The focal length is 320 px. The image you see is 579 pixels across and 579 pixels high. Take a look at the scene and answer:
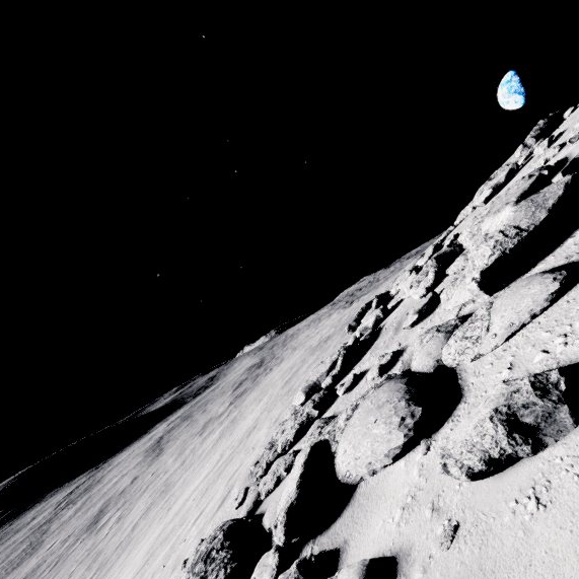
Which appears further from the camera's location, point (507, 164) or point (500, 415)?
point (507, 164)

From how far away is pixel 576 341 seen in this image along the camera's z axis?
1.67 metres

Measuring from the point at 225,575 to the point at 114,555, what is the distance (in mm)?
19891

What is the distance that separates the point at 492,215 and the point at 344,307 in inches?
1925

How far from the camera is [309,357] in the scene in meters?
21.3

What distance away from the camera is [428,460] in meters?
2.04

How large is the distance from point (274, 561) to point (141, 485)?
33654mm

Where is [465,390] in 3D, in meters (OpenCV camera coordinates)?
(1.27, 0.73, 2.27)

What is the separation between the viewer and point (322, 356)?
1524 centimetres

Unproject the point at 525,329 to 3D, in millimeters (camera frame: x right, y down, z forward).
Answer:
(1656, 281, 2195)

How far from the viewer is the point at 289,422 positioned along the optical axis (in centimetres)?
642

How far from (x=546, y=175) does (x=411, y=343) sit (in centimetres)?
258

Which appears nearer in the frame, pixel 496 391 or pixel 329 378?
pixel 496 391

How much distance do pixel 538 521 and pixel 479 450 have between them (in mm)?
350

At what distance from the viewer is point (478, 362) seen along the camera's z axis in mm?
2428

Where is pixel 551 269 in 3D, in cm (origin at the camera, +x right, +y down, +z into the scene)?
(212, -16, 253)

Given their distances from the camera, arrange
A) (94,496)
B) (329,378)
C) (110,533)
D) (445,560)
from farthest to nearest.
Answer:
(94,496) > (110,533) > (329,378) > (445,560)

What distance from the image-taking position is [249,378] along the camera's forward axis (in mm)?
44850

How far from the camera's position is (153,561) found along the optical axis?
9615 mm

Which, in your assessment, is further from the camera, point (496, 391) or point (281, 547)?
point (281, 547)

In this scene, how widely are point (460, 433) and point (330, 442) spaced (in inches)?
71.7

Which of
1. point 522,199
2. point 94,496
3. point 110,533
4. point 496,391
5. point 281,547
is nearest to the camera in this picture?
point 496,391

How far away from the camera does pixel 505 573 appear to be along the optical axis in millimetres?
1118
